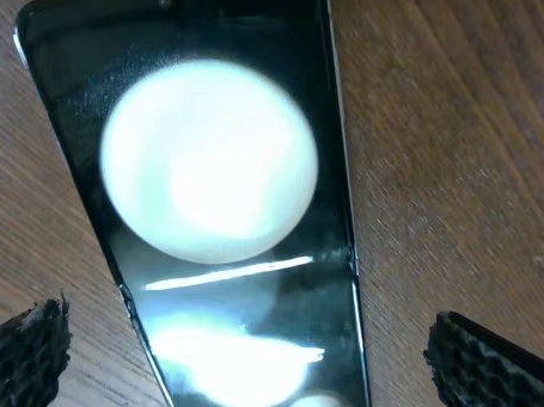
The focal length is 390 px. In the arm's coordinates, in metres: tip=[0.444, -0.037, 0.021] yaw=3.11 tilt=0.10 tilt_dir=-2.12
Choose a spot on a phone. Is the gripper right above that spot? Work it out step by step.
Phone: pixel (249, 322)
Going straight down, the gripper lands at: (250, 271)
Error right in the picture: about 0.000 m
Error up in the picture: about -0.020 m
Picture right, in the arm's axes = (cos(yaw), sin(yaw)) = (cos(3.11), sin(3.11)) = (-1.000, 0.032)
Picture up, in the arm's axes = (-sin(yaw), cos(yaw)) = (-0.032, -1.000)
Move = error right * picture right + error up * picture up = 0.000 * (-1.000, 0.032) + (-0.020) * (-0.032, -1.000) = (0.001, 0.020) m
Goal = tip + move = (0.444, -0.037) + (0.001, 0.020) = (0.445, -0.017) m
Distance to move = sqrt(0.001^2 + 0.020^2) = 0.02002 m
Lined up (within 0.02 m)? 0.02002 >= 0.02, so no
